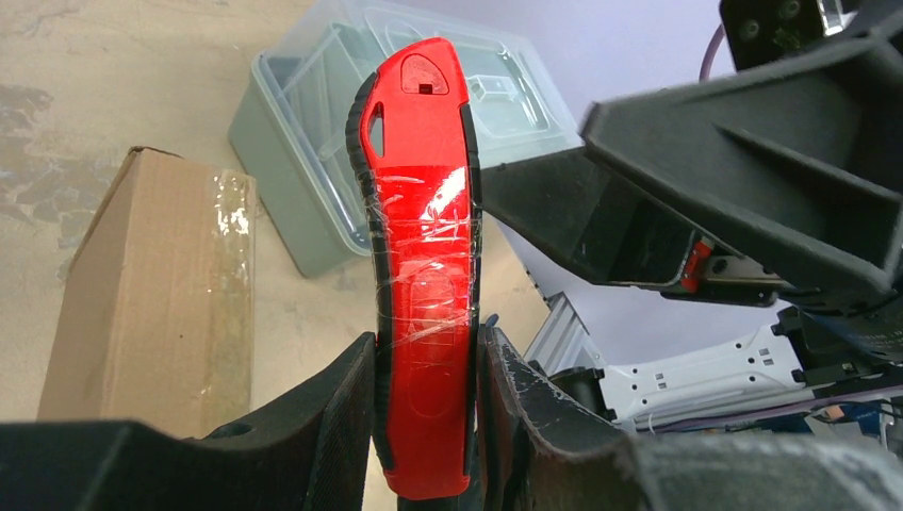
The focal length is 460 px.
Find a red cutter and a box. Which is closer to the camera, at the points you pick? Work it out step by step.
Red cutter: pixel (419, 175), depth ≈ 13.5 cm
Box: pixel (154, 327), depth ≈ 20.9 cm
Compare the depths: 13.5 < 20.9
Closer: red cutter
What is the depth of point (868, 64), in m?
0.12
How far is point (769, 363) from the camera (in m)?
0.46
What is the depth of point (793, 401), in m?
0.45
